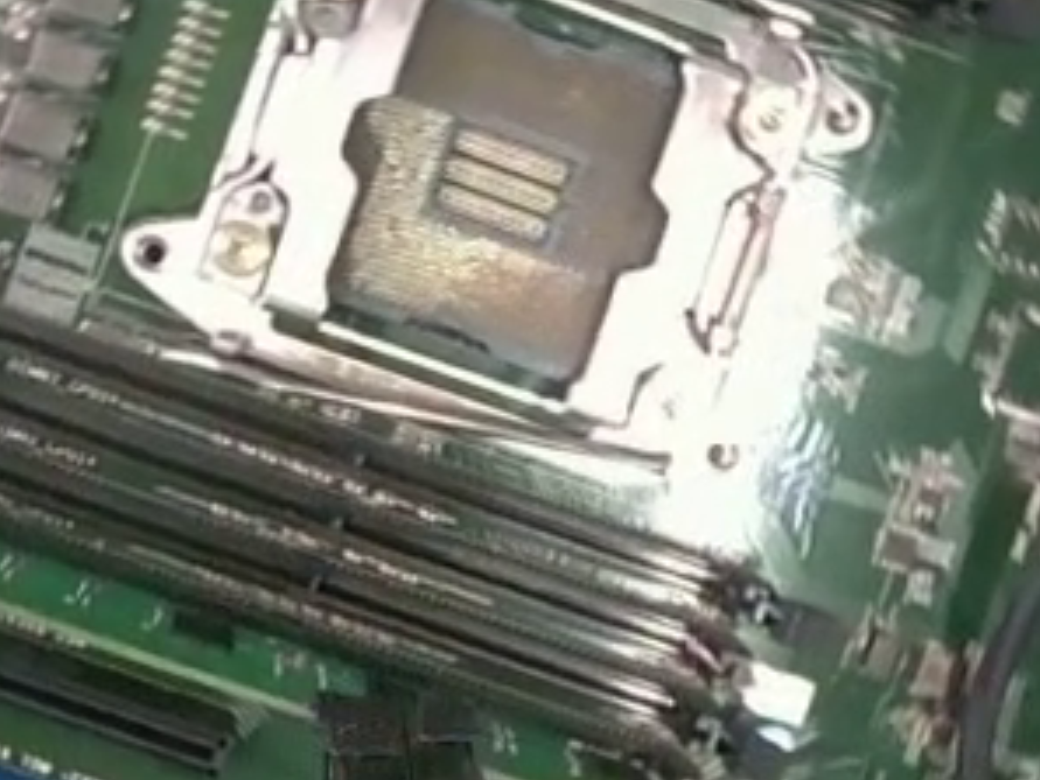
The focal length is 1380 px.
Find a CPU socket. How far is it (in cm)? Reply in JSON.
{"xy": [516, 148], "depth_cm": 21.3}
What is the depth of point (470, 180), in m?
0.212
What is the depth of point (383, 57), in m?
0.208
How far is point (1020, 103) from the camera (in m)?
0.218
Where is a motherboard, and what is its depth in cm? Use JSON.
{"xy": [306, 113], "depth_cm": 20.7}
